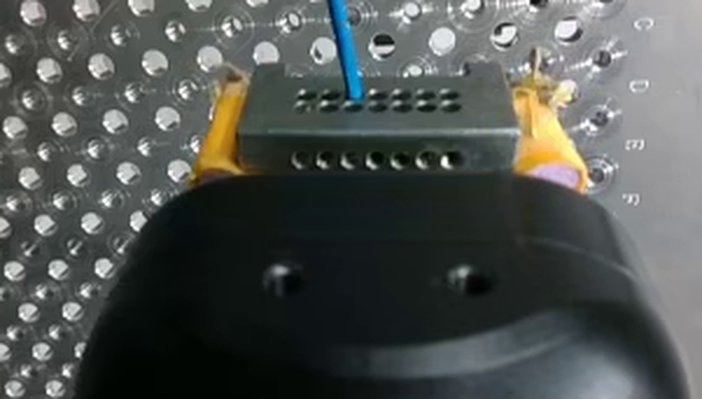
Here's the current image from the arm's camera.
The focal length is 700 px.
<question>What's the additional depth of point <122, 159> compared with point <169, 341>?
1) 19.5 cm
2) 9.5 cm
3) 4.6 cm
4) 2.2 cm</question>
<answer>1</answer>
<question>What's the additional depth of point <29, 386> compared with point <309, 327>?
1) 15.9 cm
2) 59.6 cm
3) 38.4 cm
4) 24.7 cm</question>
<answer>4</answer>
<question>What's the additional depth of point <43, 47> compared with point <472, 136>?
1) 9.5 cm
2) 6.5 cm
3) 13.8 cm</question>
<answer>3</answer>
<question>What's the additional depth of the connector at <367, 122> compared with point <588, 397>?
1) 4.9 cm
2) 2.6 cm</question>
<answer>1</answer>
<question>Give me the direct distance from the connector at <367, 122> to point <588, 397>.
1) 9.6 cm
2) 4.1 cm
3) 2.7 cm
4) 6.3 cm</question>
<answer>4</answer>
